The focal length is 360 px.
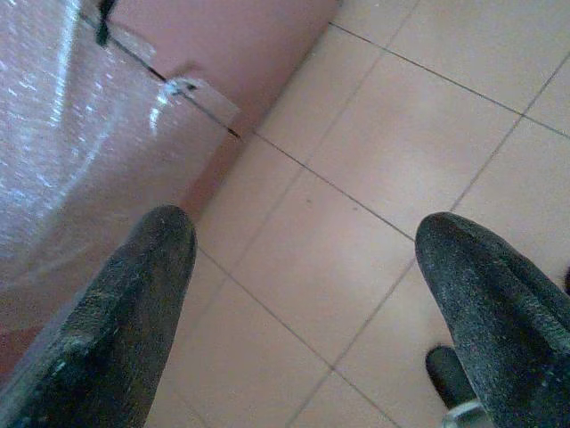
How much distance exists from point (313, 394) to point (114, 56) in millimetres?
681

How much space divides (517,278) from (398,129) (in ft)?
2.313

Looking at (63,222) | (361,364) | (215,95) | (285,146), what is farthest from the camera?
(285,146)

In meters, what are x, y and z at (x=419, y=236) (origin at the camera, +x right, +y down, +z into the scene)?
(0.039, 0.007, 0.103)

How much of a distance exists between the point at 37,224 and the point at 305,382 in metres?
0.560

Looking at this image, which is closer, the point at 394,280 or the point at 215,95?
the point at 215,95

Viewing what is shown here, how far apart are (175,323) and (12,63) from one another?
351mm

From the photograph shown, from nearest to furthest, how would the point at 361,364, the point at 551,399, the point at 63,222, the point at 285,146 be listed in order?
the point at 551,399 < the point at 63,222 < the point at 361,364 < the point at 285,146

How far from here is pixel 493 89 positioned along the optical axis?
26.24 inches

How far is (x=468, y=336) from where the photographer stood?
0.078 m

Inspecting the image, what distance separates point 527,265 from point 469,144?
0.687 metres

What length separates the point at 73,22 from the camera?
1.102ft

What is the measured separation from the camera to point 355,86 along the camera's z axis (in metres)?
0.767

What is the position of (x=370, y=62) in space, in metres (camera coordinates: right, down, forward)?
(0.181, -0.323, 0.761)

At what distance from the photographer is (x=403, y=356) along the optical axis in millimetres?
662

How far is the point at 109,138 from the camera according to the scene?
480mm

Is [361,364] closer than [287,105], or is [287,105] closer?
[361,364]

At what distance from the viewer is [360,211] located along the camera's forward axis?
0.731 meters

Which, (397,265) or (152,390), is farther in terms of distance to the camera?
(397,265)

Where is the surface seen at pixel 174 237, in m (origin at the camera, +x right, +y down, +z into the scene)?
(-0.027, 0.006, 0.086)

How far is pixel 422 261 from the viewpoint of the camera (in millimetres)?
101

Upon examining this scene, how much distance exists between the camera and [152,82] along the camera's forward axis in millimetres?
489

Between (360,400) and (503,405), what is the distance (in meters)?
0.702
